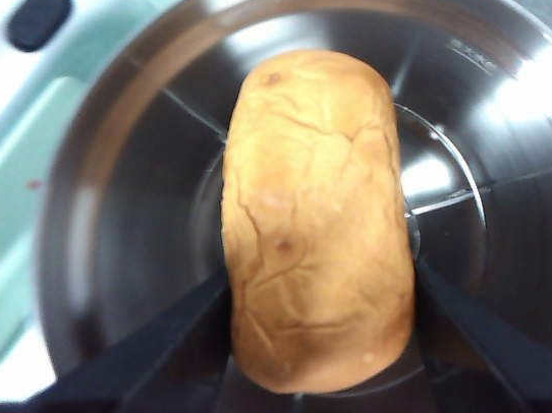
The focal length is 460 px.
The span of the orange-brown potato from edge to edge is 4.3 cm.
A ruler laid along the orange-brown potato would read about 8.2 cm.
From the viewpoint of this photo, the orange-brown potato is 10.1 cm away.
